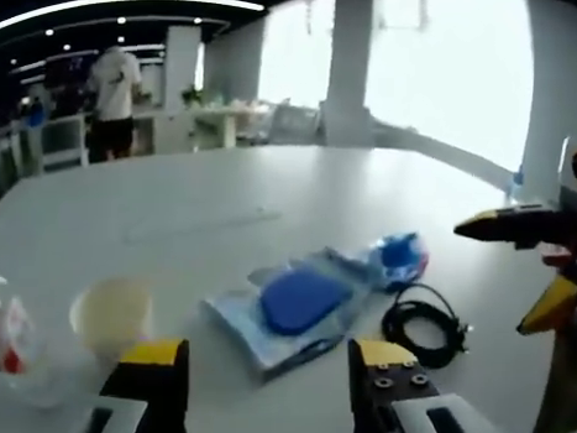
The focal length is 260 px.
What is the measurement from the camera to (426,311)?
0.303 meters

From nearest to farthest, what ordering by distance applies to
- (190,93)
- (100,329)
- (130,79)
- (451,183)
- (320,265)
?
(100,329) → (320,265) → (451,183) → (130,79) → (190,93)

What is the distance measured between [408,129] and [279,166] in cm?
195.9

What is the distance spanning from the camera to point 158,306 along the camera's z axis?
26.5 cm

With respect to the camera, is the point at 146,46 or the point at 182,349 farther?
the point at 146,46

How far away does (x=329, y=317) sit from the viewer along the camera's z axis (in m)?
0.285

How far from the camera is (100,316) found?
16.0cm

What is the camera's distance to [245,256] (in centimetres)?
38.0

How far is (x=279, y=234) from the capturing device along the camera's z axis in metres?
0.452

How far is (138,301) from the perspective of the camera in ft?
0.579

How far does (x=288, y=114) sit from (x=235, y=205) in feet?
7.630

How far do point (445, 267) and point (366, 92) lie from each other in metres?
2.698

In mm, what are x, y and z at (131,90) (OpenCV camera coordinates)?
(-1501, -1265, 2026)

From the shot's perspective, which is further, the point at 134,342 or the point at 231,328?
the point at 231,328

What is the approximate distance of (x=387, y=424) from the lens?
48 mm

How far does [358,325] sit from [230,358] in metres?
0.152

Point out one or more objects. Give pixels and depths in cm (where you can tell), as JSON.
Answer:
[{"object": "bench", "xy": [231, 207], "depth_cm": 53.0}, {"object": "paper cup", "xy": [111, 316], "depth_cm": 16.4}, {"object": "coiled black cable", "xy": [425, 324]}, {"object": "clear plastic pouch", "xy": [250, 334]}, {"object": "crumpled blue wrapper", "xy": [398, 256], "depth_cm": 39.6}]

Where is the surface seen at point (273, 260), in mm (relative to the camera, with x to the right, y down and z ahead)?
(-22, 64, 382)
